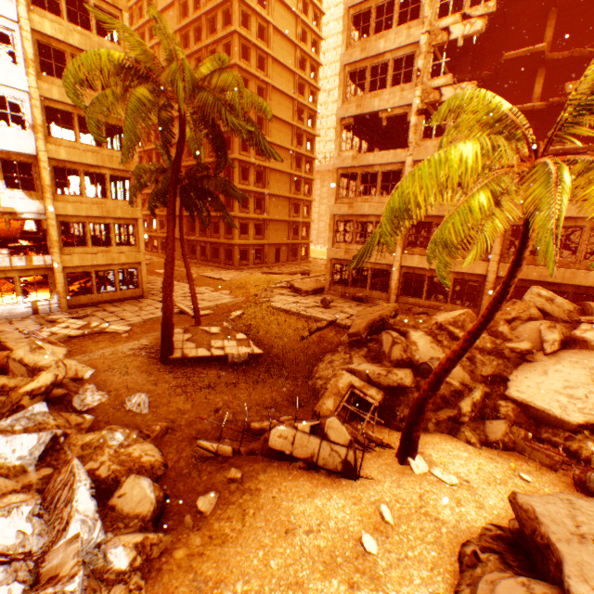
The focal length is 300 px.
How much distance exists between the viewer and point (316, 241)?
75.1 metres

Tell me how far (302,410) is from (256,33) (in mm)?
39824

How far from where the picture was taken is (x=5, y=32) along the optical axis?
623 inches

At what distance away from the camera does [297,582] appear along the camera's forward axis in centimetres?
409

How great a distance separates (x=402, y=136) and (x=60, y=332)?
84.8ft

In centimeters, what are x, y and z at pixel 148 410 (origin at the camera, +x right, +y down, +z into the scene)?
(-419, 320, 835)

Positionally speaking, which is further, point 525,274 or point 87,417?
point 525,274

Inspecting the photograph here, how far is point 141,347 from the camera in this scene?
12.6m

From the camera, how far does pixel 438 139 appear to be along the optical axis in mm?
16188

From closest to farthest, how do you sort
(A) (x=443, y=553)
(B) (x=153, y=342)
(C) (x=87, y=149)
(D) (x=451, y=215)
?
(A) (x=443, y=553) → (D) (x=451, y=215) → (B) (x=153, y=342) → (C) (x=87, y=149)

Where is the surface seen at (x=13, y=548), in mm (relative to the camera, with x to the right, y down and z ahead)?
(-3860, 3430, 4043)

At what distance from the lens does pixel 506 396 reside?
30.6 ft

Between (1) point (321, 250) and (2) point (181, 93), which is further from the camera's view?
(1) point (321, 250)

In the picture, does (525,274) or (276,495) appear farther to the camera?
(525,274)

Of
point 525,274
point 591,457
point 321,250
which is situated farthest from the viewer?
point 321,250

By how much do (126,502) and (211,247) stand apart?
3513cm

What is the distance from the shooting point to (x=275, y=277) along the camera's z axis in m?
26.8

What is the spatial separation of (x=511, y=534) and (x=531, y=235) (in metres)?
5.35

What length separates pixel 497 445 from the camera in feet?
26.2

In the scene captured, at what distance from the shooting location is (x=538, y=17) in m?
18.4

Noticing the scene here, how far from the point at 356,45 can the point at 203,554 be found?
24043mm

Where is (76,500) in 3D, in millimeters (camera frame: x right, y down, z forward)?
(-3392, 3135, 4570)

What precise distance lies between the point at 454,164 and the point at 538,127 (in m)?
22.0
